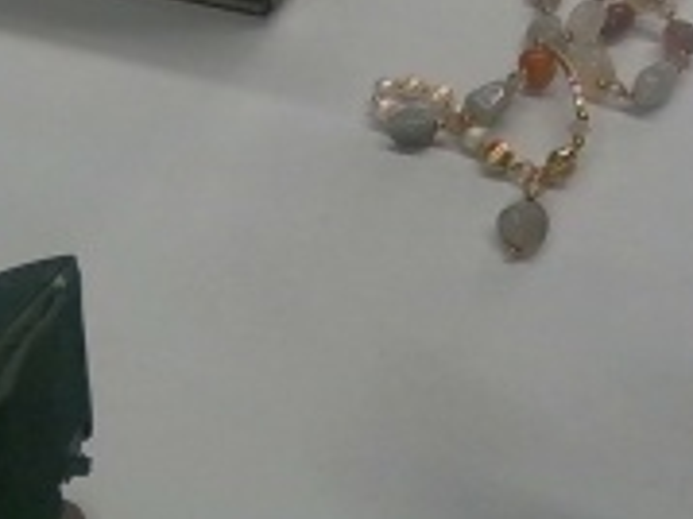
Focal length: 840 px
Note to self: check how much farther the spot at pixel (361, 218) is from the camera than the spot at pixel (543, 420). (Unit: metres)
Roughly 0.027 m farther from the camera.

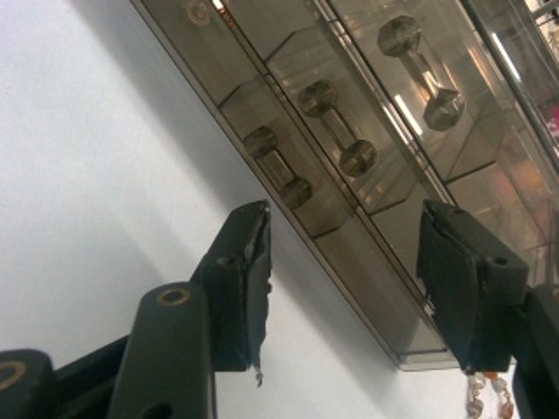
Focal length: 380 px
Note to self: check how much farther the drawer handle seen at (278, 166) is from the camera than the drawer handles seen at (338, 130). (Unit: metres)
Roughly 0.025 m farther from the camera.

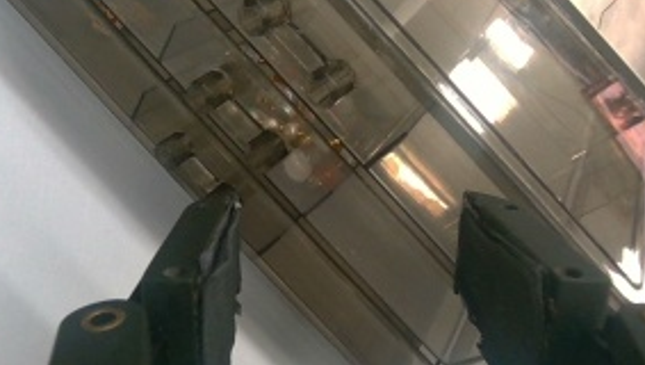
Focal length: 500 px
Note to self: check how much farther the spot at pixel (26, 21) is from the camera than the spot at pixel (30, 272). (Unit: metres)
Roughly 0.040 m farther from the camera.

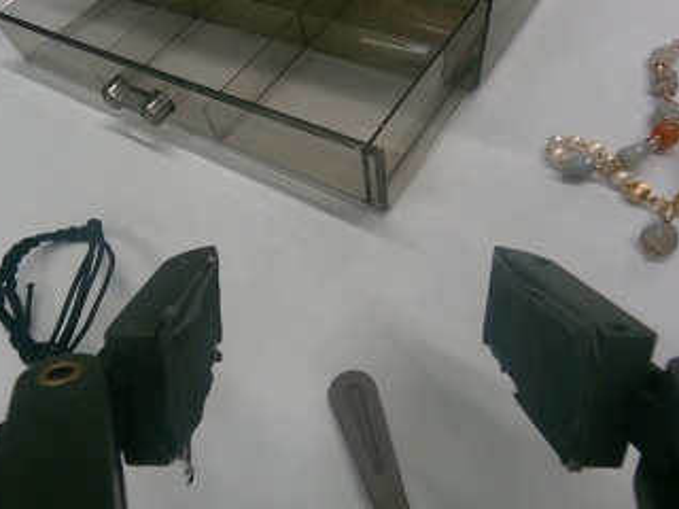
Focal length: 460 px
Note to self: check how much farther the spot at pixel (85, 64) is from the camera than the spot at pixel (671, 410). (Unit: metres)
Roughly 0.142 m farther from the camera.

